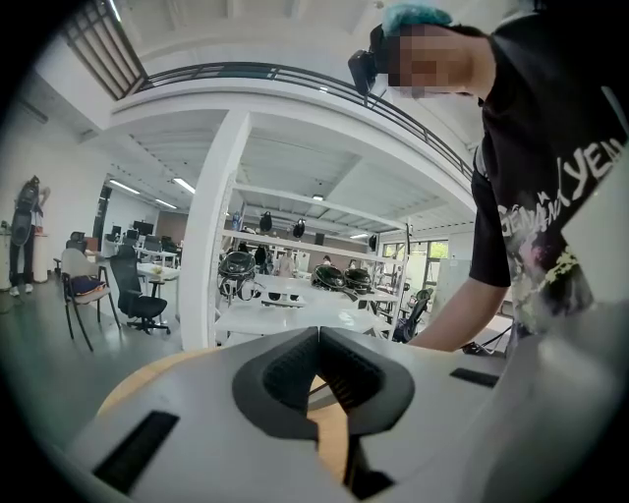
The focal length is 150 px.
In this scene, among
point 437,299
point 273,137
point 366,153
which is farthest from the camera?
point 437,299

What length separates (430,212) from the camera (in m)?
3.242

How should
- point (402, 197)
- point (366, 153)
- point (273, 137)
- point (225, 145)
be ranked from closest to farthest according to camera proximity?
point (225, 145)
point (366, 153)
point (273, 137)
point (402, 197)

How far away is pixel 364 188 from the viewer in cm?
281.9

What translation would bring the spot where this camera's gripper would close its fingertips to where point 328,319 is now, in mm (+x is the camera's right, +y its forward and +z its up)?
(141, 1604, -768)

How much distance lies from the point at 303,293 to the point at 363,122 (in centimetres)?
200.5

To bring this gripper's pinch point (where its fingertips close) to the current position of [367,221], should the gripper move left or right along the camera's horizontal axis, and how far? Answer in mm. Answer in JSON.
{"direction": "right", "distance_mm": 612}

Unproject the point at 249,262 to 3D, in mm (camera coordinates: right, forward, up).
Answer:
(-644, 1346, -98)

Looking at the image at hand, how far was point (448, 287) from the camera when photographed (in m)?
3.220

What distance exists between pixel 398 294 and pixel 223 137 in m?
2.452

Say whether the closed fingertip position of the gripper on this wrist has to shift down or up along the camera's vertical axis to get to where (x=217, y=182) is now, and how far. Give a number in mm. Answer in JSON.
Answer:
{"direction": "up", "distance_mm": 632}

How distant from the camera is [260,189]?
1219 mm

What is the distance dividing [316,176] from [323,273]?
2.010 meters

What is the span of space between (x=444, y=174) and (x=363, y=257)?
202.3cm

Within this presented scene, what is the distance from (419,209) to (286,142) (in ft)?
10.051

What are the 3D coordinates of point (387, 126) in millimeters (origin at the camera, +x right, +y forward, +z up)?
(844, 1346, 1504)

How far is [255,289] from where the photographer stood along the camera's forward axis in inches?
47.17

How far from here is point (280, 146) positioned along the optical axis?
192.8cm

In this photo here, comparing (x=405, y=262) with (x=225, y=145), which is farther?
(x=405, y=262)

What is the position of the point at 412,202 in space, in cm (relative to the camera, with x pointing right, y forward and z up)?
(218.6, 296.1, 113.9)

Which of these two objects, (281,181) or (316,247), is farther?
(281,181)

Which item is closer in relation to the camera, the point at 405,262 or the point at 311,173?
the point at 405,262

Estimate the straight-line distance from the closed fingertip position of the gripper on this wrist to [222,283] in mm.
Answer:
1274

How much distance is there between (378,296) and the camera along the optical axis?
5.010 feet

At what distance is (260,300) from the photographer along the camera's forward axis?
78.76 inches

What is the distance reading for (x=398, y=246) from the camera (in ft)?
19.175

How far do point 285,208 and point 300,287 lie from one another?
95.8 centimetres
